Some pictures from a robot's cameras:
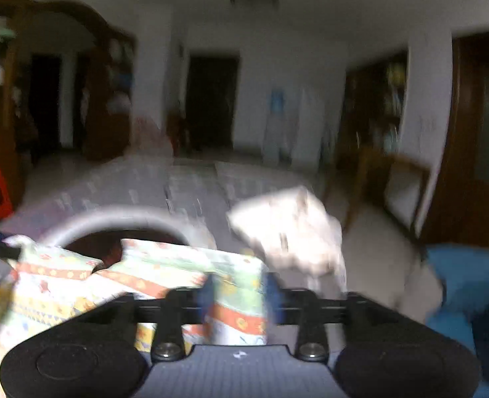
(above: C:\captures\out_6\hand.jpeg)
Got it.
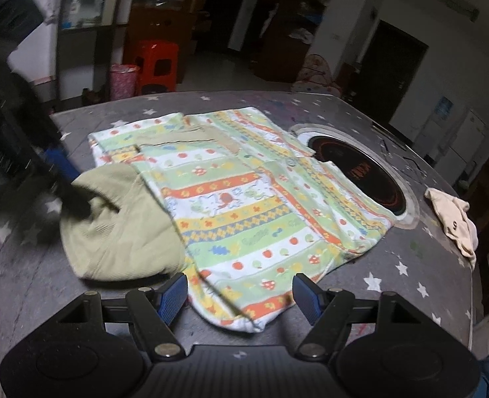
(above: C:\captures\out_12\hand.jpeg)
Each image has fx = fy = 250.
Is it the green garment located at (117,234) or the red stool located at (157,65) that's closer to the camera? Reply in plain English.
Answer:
Out of the green garment located at (117,234) and the red stool located at (157,65), closest to the camera is the green garment.
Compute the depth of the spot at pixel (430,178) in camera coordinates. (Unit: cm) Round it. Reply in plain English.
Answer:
The camera depth at the spot at pixel (430,178) is 65cm.
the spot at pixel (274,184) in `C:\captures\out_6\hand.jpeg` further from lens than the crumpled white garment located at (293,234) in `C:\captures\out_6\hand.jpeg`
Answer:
Yes.
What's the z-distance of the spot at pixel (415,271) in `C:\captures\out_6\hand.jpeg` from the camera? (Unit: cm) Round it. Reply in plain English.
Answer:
The camera sees the spot at pixel (415,271) in `C:\captures\out_6\hand.jpeg` at a depth of 83cm.
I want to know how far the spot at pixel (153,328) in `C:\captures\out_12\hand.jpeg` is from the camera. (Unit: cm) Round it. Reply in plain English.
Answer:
The depth of the spot at pixel (153,328) in `C:\captures\out_12\hand.jpeg` is 6cm.
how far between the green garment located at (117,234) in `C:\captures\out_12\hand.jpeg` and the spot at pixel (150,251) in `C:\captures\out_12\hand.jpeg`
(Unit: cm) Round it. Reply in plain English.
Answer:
In the real scene, the green garment located at (117,234) in `C:\captures\out_12\hand.jpeg` and the spot at pixel (150,251) in `C:\captures\out_12\hand.jpeg` are separated by 3cm, point to point.
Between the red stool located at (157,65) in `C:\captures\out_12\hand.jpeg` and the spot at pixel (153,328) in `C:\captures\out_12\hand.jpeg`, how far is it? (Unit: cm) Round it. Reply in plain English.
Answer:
The straight-line distance between the spot at pixel (153,328) in `C:\captures\out_12\hand.jpeg` and the red stool located at (157,65) in `C:\captures\out_12\hand.jpeg` is 211cm.
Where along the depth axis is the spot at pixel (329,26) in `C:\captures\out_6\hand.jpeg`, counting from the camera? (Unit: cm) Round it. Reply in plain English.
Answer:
The distance from the camera to the spot at pixel (329,26) in `C:\captures\out_6\hand.jpeg` is 346cm.
